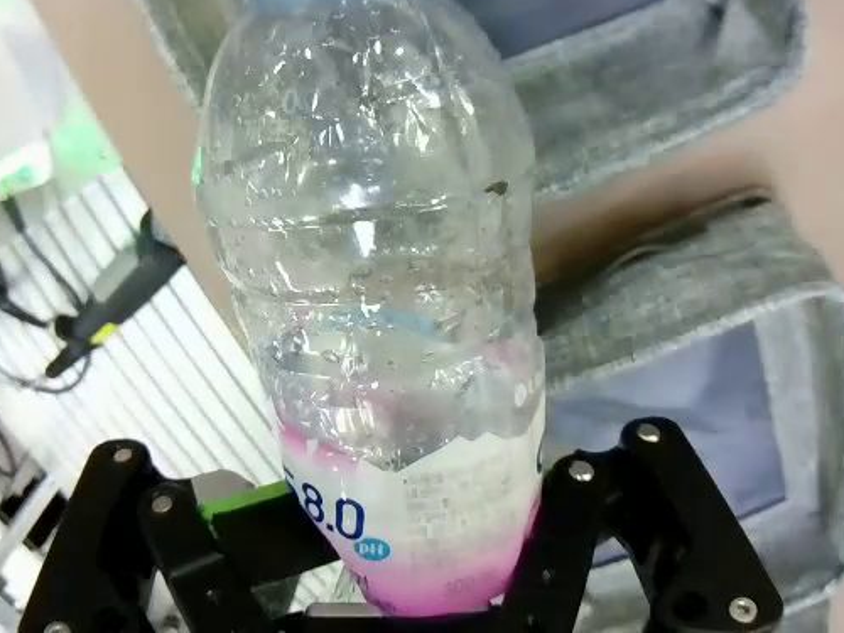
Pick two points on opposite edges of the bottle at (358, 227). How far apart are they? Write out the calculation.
True size ≈ 4.9 cm
Endpoints: (224, 270), (530, 173)
Apparent size = sqrt((530 - 224)^2 + (270 - 173)^2) = 321 px
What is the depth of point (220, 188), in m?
0.089
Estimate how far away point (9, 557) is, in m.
0.619
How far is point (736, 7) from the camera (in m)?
0.207
